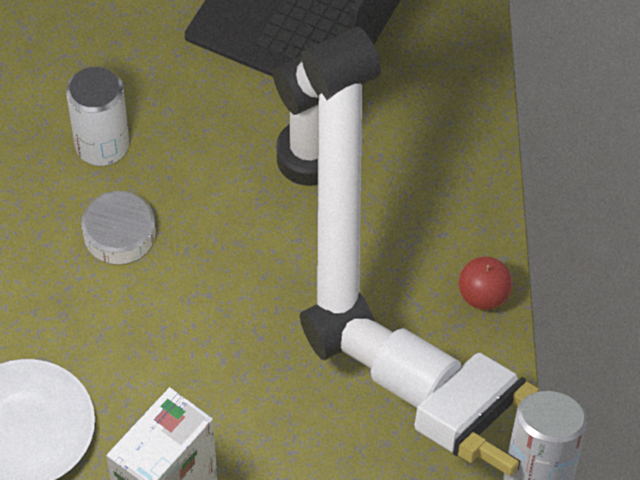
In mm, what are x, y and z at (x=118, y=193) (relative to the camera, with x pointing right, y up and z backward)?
(-237, 55, -2566)

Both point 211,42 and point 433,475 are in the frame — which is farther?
point 211,42

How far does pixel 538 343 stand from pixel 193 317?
86.8cm

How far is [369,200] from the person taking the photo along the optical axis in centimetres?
260.6

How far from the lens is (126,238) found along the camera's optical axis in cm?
253.5

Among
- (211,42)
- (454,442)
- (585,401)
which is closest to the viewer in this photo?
(454,442)

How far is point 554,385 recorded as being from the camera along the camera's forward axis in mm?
3212

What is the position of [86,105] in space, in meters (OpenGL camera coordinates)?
(-0.271, 0.156, -2.525)

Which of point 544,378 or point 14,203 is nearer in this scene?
point 14,203

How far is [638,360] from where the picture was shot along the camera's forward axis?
323.5cm

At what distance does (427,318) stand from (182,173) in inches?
13.82

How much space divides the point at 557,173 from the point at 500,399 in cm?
110.3

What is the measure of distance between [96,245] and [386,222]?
0.345 m

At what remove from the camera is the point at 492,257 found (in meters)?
2.513

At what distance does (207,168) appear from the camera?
262.7cm

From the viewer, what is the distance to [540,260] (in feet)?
10.898

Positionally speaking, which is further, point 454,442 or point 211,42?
point 211,42

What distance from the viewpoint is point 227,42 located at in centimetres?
270.9

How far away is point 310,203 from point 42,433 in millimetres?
429

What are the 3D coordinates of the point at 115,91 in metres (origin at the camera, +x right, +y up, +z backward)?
(-0.238, 0.173, -2.536)

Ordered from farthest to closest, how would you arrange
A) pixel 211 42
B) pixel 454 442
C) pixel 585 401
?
pixel 585 401
pixel 211 42
pixel 454 442

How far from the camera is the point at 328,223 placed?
238.5 centimetres

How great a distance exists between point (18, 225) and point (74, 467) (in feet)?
1.068
